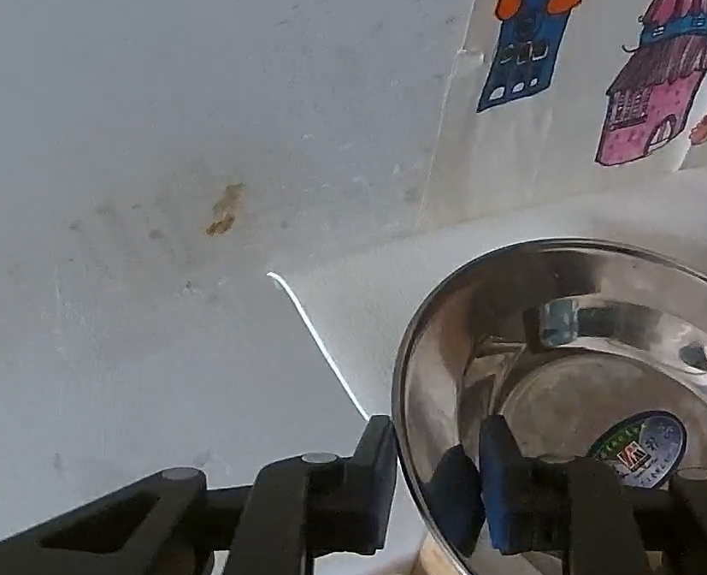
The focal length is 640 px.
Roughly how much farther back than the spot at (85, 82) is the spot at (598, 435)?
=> 24mm.
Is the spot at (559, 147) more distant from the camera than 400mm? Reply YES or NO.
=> NO.
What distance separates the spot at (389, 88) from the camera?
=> 207mm.
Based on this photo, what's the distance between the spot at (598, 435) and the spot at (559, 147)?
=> 141mm.
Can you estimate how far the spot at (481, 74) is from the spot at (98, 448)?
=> 211mm.
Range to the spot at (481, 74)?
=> 221mm.
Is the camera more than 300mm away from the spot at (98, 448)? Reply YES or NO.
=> NO.
